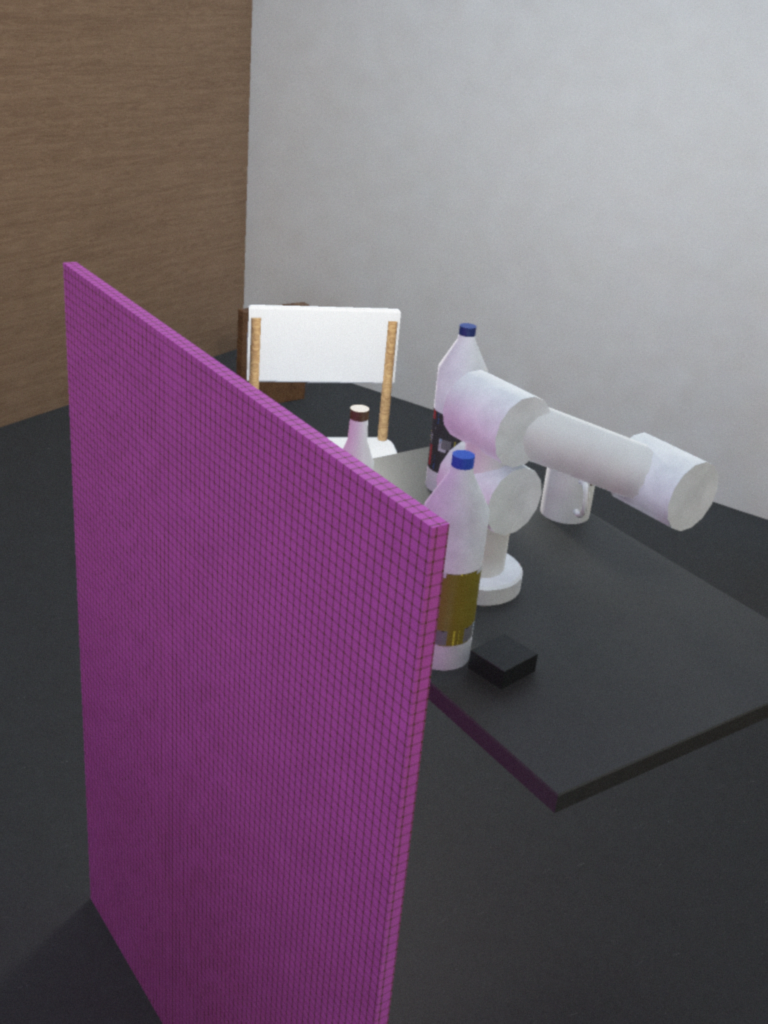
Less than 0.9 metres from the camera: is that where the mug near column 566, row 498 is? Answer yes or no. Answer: no
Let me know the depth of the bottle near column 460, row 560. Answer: approximately 1.5 metres
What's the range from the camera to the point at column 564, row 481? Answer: approximately 2.0 metres
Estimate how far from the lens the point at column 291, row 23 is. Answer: approximately 4.6 metres
